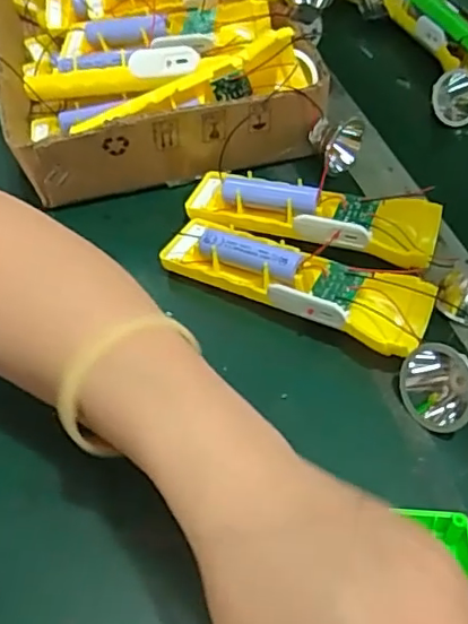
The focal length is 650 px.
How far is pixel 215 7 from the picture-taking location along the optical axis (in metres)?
0.498

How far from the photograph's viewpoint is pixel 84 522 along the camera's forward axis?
312mm

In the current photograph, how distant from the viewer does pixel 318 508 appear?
0.662 feet

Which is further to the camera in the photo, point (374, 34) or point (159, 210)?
point (374, 34)

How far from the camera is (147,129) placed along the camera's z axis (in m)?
0.421

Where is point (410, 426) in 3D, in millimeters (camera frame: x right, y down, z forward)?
(93, 59, 333)

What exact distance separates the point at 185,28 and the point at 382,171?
0.607ft

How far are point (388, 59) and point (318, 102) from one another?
267 millimetres

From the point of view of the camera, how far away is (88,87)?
46.8 cm

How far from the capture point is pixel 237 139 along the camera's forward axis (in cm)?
44.7

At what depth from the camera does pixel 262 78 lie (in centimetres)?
43.1

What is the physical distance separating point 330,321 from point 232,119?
0.537ft

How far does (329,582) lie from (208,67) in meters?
0.344

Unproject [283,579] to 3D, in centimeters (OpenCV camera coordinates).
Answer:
(1.5, 7.8, 19.2)

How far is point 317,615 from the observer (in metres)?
0.184

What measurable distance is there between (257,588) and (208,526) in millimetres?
24

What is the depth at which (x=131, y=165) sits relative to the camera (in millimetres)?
443

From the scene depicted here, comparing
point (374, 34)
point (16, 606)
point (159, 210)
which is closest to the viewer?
point (16, 606)

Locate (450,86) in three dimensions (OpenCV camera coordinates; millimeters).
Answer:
(179, -185, 513)

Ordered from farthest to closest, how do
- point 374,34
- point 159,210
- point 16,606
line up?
point 374,34
point 159,210
point 16,606

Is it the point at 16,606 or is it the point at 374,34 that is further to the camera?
the point at 374,34

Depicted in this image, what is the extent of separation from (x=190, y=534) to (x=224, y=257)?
0.207 m
